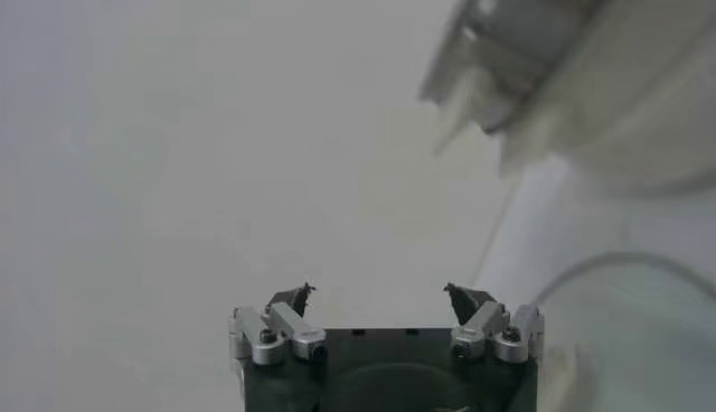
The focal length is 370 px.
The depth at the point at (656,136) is 35cm.
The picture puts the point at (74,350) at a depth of 64cm.
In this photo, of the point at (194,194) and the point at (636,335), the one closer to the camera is the point at (636,335).
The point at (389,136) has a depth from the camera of 65cm.
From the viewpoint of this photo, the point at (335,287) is 66cm away.
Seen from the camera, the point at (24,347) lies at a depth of 63cm.
